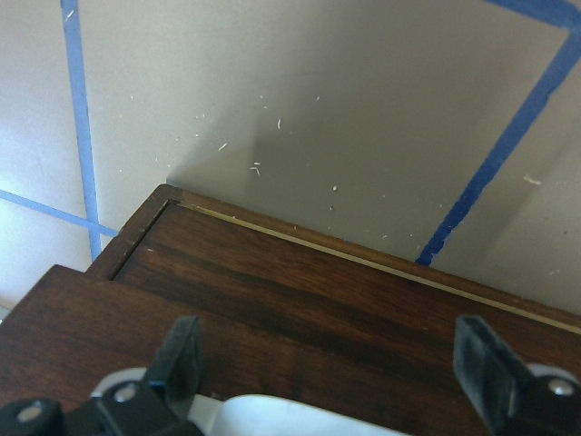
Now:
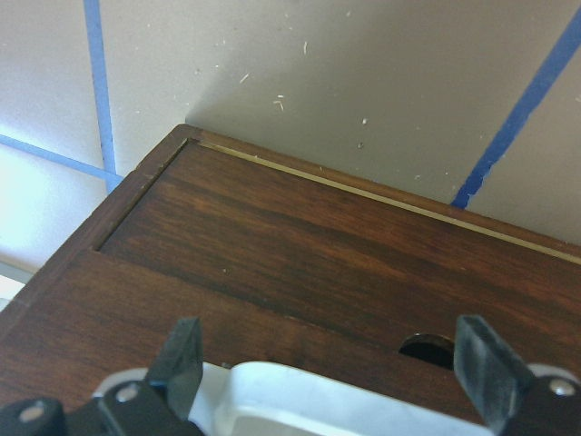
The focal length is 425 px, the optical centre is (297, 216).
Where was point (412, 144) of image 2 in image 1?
[379, 209]
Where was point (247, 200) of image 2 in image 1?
[224, 263]
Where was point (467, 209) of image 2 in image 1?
[430, 266]
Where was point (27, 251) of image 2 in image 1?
[8, 290]
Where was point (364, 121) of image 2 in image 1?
[334, 188]
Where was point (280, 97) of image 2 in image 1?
[256, 164]
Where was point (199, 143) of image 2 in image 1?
[179, 204]
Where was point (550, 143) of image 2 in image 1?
[503, 213]
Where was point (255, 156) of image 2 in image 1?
[233, 217]
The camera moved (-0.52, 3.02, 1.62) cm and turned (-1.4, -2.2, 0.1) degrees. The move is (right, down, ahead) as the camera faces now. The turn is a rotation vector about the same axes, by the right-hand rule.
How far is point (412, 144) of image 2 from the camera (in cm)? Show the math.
Same point in image 1: (379, 209)
Lens distortion: small
With the camera's turn undone = (379, 209) rotated by (1.4, 2.2, -0.1) degrees = (396, 198)
Disparity in y = 198 - 144 = 54 px
Pixels from centre = 198 - 216 = -18 px
Depth = (focal length * move down - pixels from centre * move ahead) / disparity = (425 * 3.02 - (-18) * 1.62) / 54 = (1283.5 - (-29.16)) / 54 = 1312.66 / 54 = 24.3 cm
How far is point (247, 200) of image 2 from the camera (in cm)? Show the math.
Same point in image 1: (224, 263)
Lens distortion: small
With the camera's turn undone = (224, 263) rotated by (1.4, 2.2, -0.1) degrees = (241, 252)
Disparity in y = 252 - 200 = 52 px
Pixels from centre = 252 - 216 = 36 px
Depth = (focal length * move down - pixels from centre * move ahead) / disparity = (425 * 3.02 - 36 * 1.62) / 52 = (1283.5 - 58.32) / 52 = 1225.18 / 52 = 23.6 cm
